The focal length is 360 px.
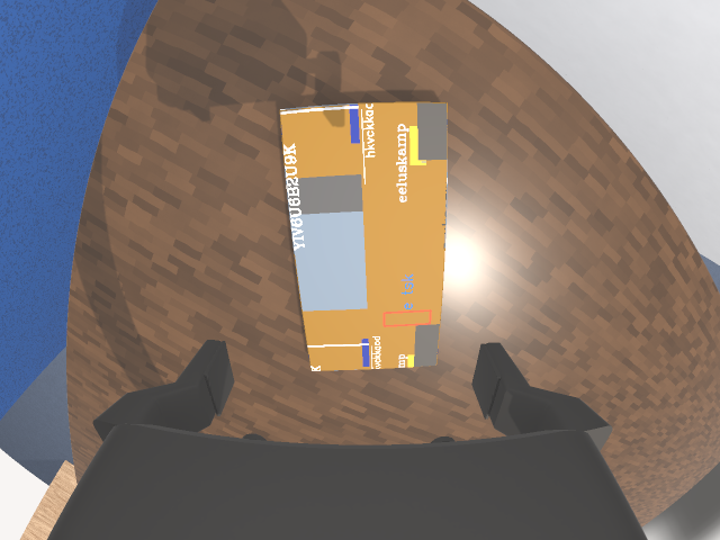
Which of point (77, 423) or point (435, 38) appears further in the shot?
point (77, 423)

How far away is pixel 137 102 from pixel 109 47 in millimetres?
388

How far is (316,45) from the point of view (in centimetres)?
22.0

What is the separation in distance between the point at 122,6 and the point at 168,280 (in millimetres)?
490

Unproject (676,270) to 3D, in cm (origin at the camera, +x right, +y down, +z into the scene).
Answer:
(36.4, 0.1, 29.5)

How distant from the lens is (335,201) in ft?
0.818

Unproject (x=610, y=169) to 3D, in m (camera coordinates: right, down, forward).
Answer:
(0.222, -0.089, 0.253)

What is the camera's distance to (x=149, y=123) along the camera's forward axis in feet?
0.782

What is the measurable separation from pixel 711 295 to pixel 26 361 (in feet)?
4.287

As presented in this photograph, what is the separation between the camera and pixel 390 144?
0.762ft

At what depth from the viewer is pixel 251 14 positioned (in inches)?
8.15

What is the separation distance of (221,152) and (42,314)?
742 mm

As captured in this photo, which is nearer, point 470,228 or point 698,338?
point 470,228

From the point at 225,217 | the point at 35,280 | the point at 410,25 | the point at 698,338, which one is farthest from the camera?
the point at 35,280

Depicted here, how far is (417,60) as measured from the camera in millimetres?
224

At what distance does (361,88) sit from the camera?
0.234 m

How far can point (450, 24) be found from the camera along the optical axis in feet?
0.694

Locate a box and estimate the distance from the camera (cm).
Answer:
[368,230], 25.8 cm
